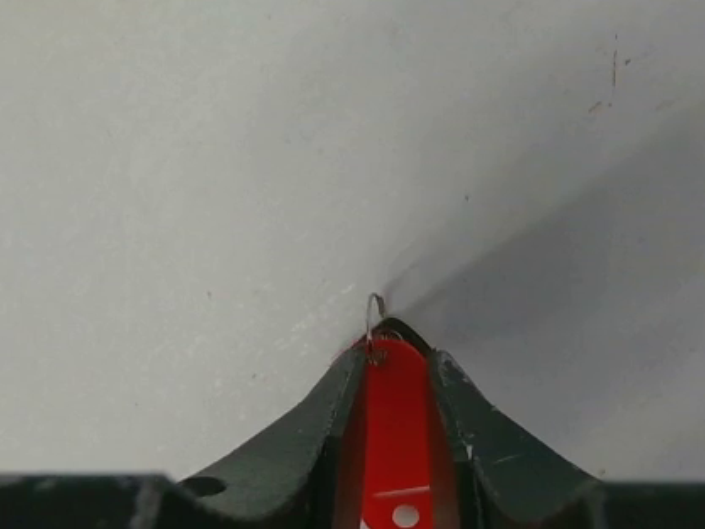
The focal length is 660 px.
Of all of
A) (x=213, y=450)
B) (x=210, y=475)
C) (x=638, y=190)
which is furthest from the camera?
(x=213, y=450)

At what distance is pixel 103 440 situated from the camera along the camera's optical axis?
175mm

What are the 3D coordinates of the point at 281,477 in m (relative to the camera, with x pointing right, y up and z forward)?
(-0.008, -0.026, 0.079)

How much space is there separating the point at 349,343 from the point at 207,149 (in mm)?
59

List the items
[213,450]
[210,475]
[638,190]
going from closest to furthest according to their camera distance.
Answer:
[210,475] → [638,190] → [213,450]

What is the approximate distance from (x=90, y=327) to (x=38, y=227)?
0.094 feet

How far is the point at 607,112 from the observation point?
0.482ft

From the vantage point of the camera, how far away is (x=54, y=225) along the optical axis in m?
0.173

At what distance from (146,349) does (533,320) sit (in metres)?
0.097

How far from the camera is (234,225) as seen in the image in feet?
0.540

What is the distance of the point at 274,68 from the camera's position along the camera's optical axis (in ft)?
0.526

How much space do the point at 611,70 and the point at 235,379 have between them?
0.379 feet

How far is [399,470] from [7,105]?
0.437 feet

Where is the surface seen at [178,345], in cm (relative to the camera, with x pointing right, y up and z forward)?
(-4.4, -2.1, 16.9)

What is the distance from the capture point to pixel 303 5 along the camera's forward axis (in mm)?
158

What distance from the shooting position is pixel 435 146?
0.155 m

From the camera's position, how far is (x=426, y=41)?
0.504 ft

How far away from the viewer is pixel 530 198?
0.151 m

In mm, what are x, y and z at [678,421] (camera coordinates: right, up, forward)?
(76, -37, 148)

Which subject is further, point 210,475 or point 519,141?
point 519,141

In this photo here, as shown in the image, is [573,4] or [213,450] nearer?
[573,4]

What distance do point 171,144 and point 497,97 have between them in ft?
0.260

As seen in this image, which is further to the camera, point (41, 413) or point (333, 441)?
point (41, 413)
